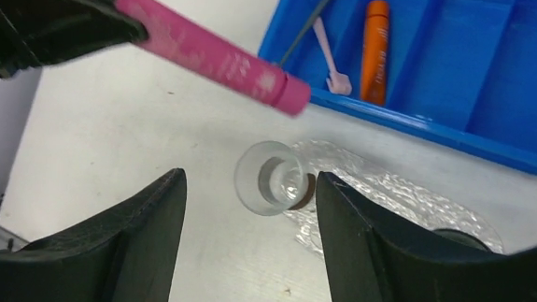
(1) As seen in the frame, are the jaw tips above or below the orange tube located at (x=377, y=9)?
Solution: Below
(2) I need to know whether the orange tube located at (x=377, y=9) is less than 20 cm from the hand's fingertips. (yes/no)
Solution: No
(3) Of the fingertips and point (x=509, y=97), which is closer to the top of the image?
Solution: Point (x=509, y=97)
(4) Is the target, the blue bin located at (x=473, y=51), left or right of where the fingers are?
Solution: Right
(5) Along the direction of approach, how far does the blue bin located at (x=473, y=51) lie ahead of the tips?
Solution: 274 mm
